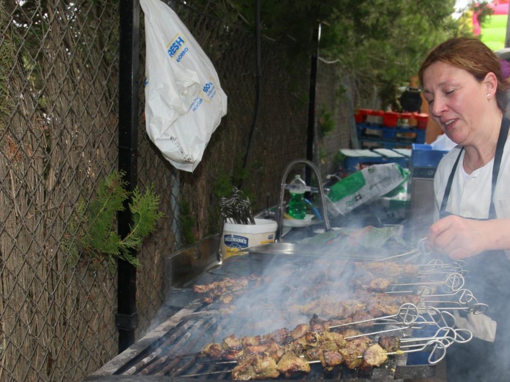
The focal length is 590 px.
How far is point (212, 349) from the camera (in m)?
2.641
